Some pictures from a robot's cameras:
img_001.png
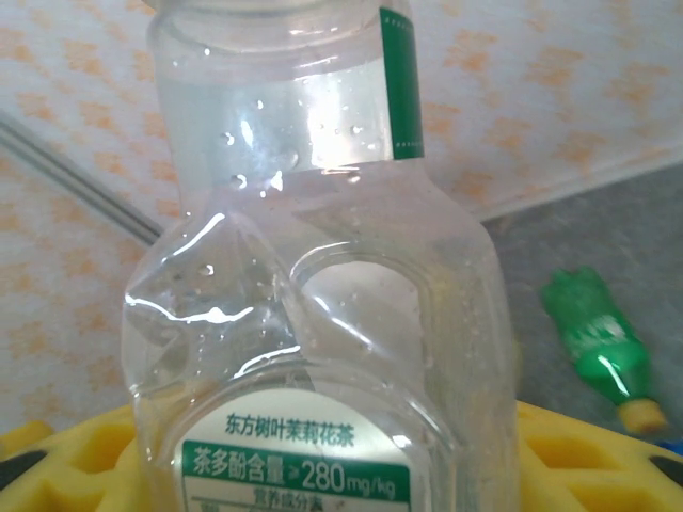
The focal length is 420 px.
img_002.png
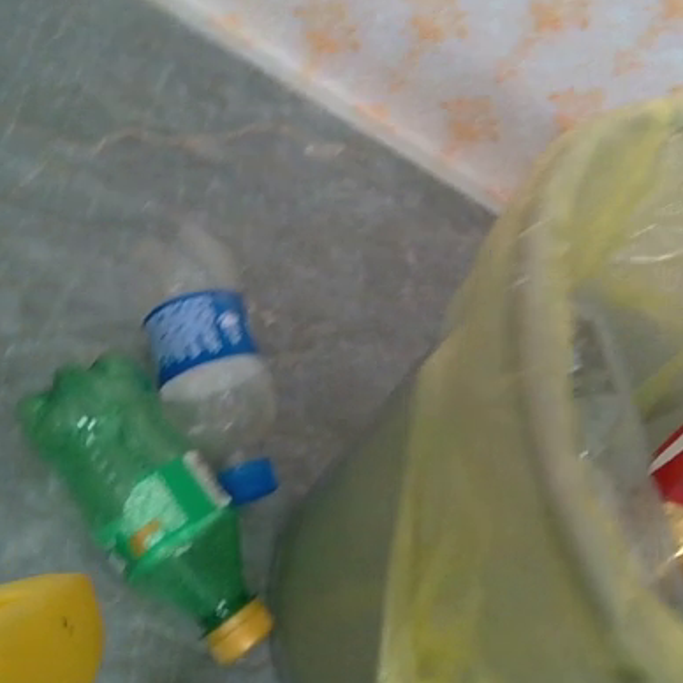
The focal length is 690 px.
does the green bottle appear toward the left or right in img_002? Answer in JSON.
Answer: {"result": "left"}
